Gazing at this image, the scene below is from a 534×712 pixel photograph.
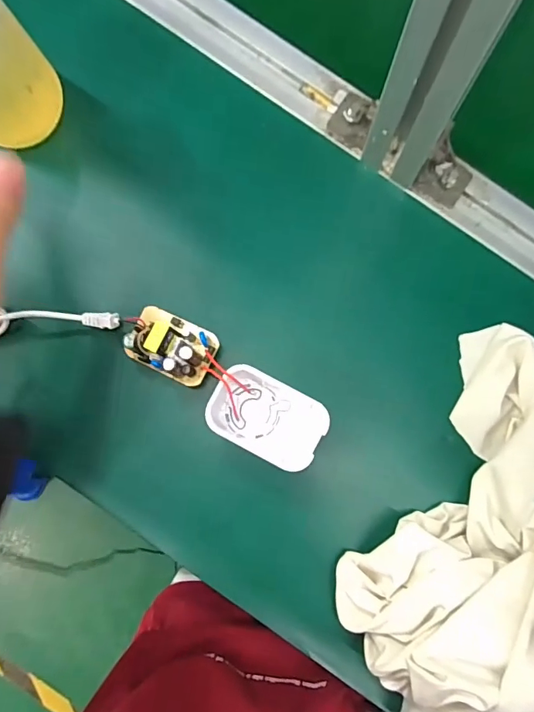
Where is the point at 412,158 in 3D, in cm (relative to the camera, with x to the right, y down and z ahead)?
(9.2, -12.2, 31.2)

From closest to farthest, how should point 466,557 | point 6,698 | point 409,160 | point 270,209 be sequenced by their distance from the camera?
point 466,557
point 409,160
point 270,209
point 6,698

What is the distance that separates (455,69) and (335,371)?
7.44 inches

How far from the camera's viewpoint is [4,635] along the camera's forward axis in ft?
3.386

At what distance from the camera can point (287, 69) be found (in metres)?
0.361

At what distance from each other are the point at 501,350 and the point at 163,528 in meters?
0.257

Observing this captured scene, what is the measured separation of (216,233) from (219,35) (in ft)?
0.471

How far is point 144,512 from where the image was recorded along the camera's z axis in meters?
0.310

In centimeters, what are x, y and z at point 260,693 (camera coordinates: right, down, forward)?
(-0.4, 23.9, 30.1)

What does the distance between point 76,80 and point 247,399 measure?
0.254m

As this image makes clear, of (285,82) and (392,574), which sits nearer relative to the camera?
(392,574)

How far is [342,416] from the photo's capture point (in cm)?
34.8

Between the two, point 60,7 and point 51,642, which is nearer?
point 60,7

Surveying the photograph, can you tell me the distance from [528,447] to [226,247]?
0.796 ft

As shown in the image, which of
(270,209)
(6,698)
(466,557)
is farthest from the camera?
(6,698)

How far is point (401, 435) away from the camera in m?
0.330

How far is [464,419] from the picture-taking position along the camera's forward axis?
0.306m

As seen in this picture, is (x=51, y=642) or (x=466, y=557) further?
(x=51, y=642)

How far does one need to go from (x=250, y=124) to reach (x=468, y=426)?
25.6 centimetres

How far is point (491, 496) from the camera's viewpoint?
0.285 metres

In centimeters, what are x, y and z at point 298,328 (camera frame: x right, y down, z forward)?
(2.4, -1.9, 35.8)

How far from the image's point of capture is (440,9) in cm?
22.3

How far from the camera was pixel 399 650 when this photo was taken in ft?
0.838
